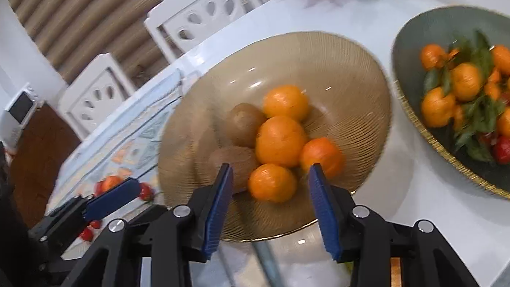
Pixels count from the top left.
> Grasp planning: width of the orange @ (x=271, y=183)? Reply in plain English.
47 mm wide.
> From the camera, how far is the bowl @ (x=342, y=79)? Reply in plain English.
Looks like 259 mm.
